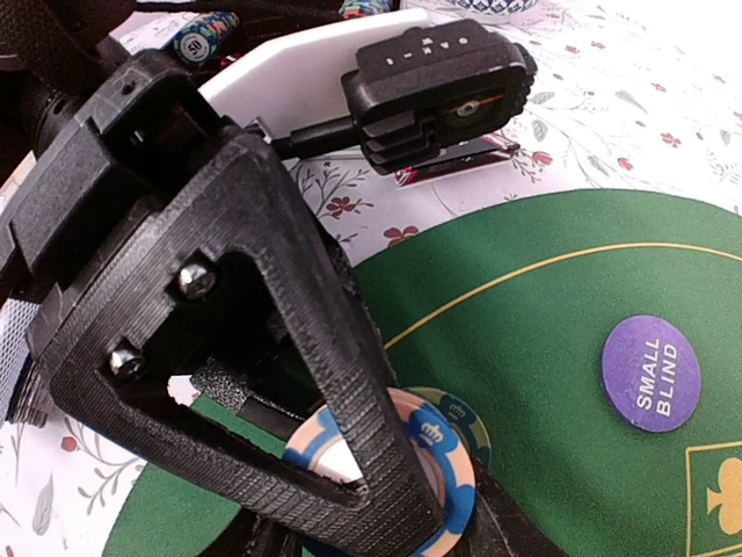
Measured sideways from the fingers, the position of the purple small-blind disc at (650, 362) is 10.3 cm to the right.
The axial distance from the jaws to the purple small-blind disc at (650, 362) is 3.3 cm.
